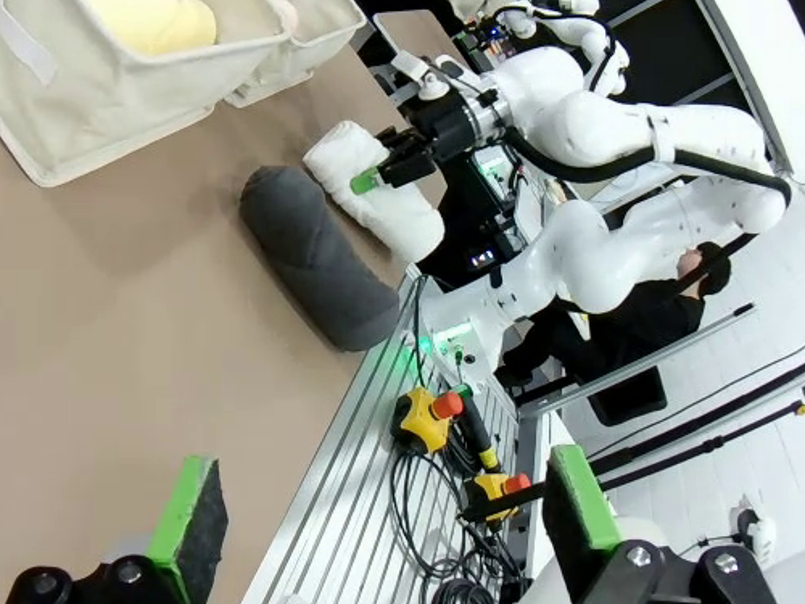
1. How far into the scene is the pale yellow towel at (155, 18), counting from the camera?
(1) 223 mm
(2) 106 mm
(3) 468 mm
(3)
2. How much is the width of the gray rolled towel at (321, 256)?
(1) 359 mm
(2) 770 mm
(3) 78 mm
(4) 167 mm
(3)
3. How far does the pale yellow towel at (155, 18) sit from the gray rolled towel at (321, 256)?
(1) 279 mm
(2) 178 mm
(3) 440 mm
(1)
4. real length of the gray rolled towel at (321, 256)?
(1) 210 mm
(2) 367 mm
(1)
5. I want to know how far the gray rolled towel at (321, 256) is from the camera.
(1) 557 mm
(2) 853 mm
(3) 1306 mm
(1)
